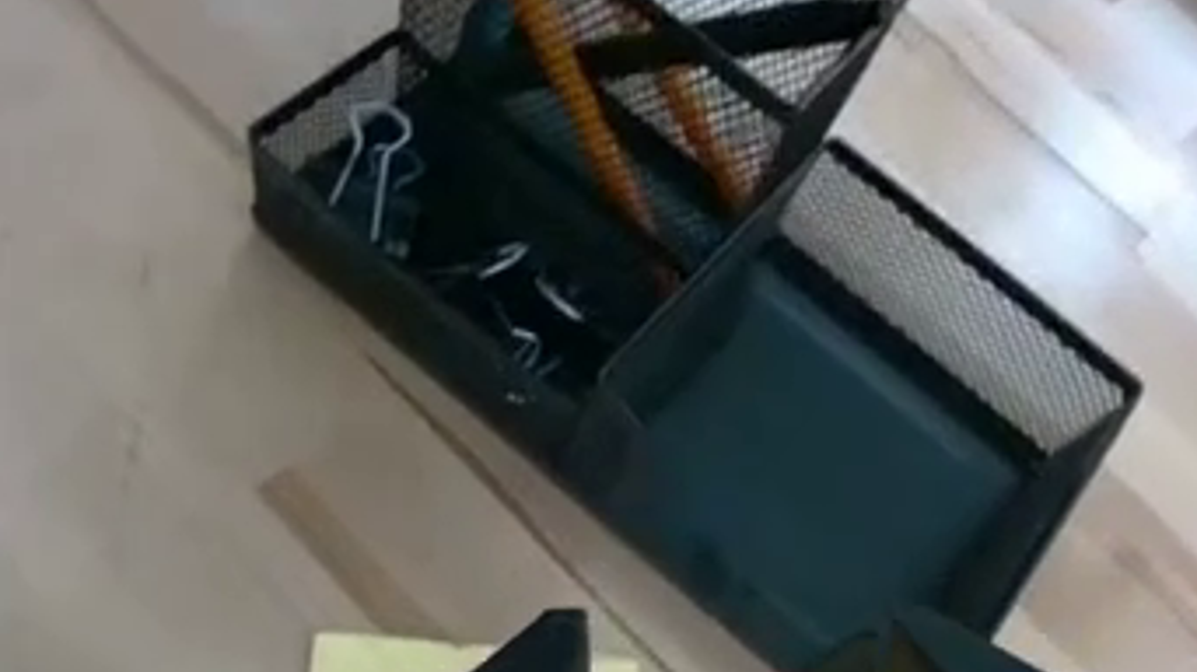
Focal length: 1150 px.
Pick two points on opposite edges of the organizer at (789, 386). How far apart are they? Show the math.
Physical span ~ 12.6 cm
Edges: (526, 450), (888, 27)
Span in the image = sqrt((888 - 526)**2 + (450 - 27)**2) = 557 px
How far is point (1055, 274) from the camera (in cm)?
36.4
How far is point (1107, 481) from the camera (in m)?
0.337
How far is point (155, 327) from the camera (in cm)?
28.1
